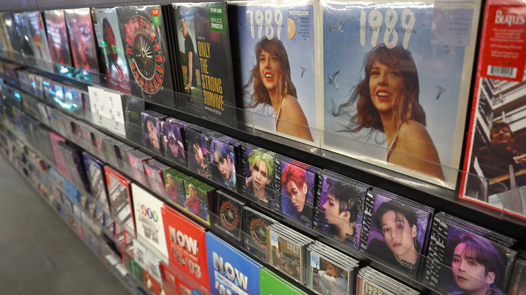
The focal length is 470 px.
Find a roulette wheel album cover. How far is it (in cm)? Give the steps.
Position in the image: (147, 52)
Opposite edges: (136, 7), (158, 104)
Apparent size = √((158 - 136)² + (104 - 7)²) = 99 px
Actual size ≈ 28.1 cm
Distance = focal length × actual size / apparent size = 470 × 28.1 / 99 = 133.4 cm
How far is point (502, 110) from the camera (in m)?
0.721
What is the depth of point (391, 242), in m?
0.907
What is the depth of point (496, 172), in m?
0.747
